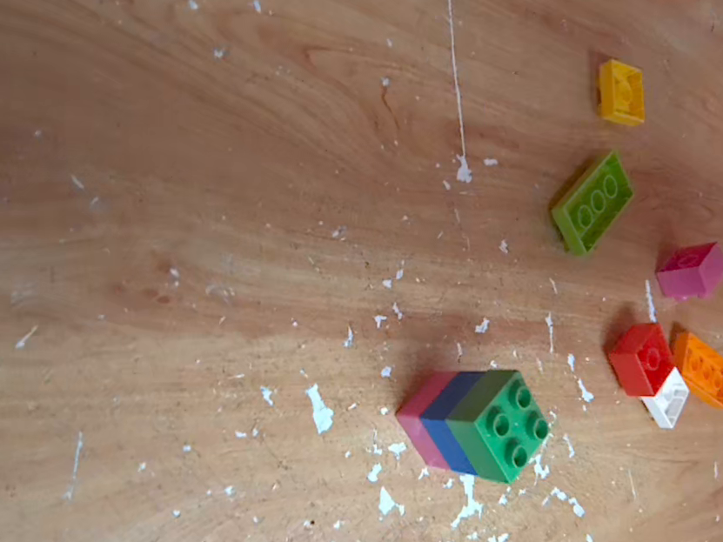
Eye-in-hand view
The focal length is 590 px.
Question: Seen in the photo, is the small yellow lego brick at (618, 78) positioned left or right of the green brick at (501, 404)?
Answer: Right.

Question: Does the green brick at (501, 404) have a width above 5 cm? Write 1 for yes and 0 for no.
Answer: 0

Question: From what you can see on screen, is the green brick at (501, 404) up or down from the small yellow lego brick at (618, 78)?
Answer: Down.

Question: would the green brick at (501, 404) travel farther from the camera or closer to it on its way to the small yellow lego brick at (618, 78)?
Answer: Farther.

